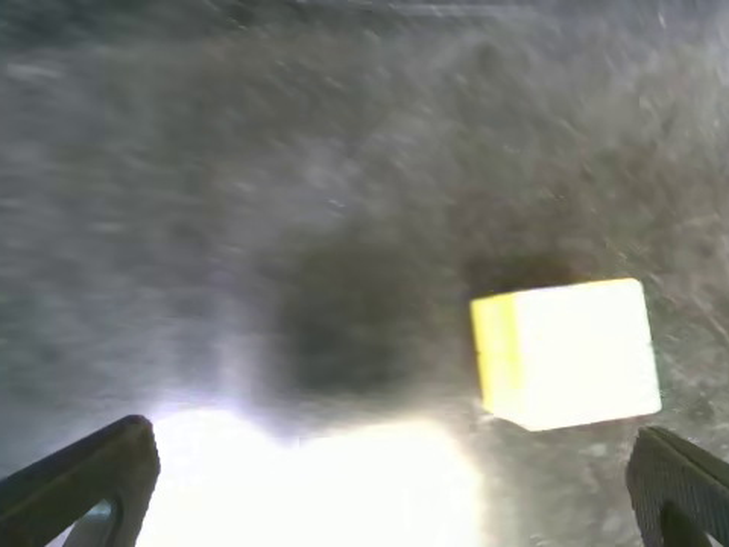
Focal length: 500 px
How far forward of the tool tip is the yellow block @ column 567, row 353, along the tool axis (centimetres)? Approximately 7.5 centimetres
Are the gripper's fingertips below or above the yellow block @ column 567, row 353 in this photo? Below
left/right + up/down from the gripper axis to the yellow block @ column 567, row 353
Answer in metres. 0.062 metres to the right, then 0.036 metres down
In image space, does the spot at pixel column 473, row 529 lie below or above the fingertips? Below
